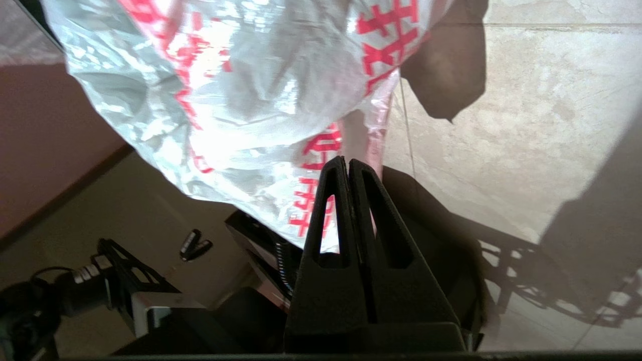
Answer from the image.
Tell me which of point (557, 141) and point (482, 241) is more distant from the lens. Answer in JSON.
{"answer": "point (482, 241)"}

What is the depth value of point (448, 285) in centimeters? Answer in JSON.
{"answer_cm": 55.9}

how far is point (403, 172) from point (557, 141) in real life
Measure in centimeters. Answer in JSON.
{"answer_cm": 25.2}

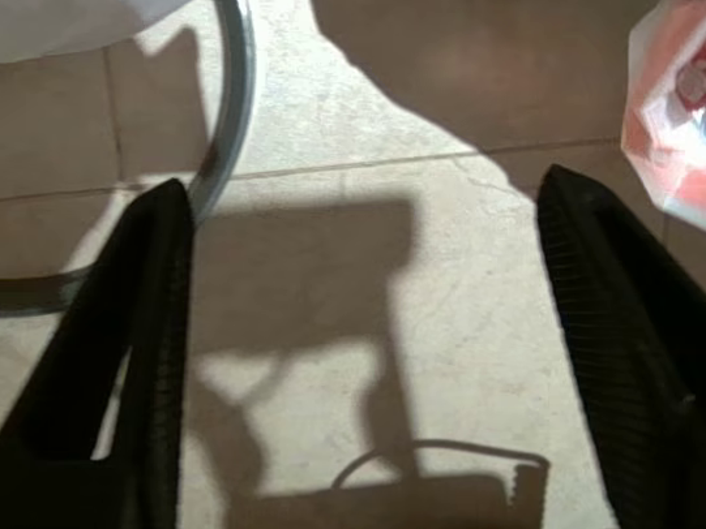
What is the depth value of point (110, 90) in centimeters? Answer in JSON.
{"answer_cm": 42.4}

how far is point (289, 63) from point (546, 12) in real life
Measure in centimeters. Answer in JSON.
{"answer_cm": 13.9}

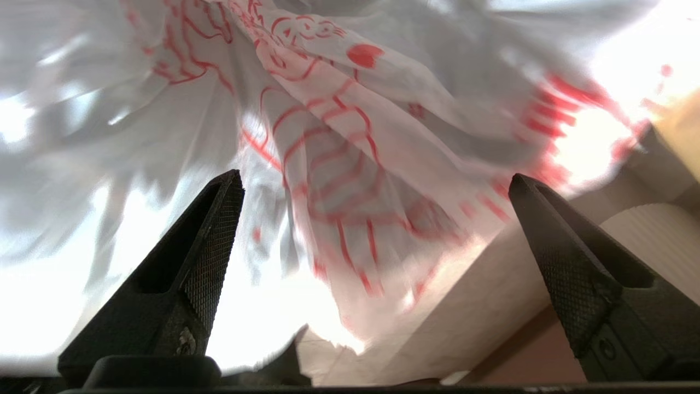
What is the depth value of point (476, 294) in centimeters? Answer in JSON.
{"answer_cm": 84.2}

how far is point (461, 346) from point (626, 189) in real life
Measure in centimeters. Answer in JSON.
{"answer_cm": 70.9}

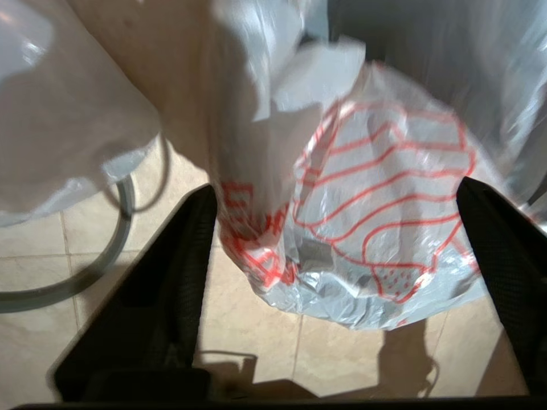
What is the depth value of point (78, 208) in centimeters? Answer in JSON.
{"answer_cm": 43.7}

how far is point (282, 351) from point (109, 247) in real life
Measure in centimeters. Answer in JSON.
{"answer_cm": 32.3}

